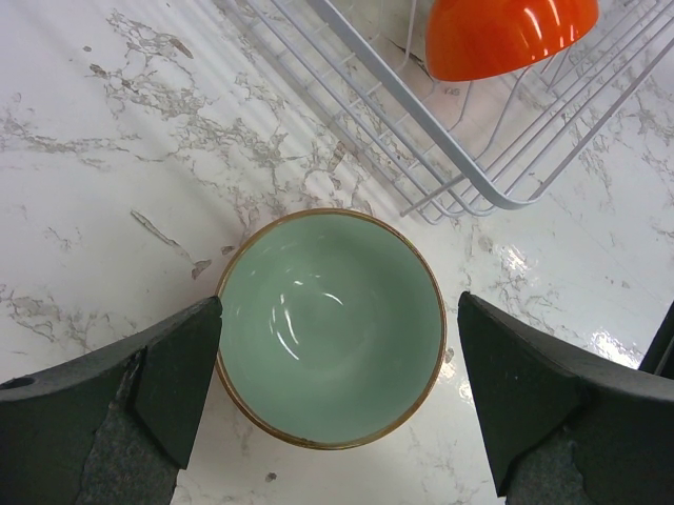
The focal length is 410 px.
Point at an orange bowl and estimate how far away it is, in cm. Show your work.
Pixel: (476, 39)
Edge pixels: (427, 40), (576, 40)
Apparent span = 576 - 427 = 149 px
Actual span: about 9.1 cm
Depth = focal length * actual span / apparent span = 410 * 9.1 / 149 = 25.0 cm
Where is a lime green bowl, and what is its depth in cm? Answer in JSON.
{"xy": [331, 355], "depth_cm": 24.2}
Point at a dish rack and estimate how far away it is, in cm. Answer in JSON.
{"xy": [480, 146], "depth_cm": 34.4}
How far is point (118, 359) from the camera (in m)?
0.09
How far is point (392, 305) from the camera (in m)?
0.24
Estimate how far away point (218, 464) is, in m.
0.25
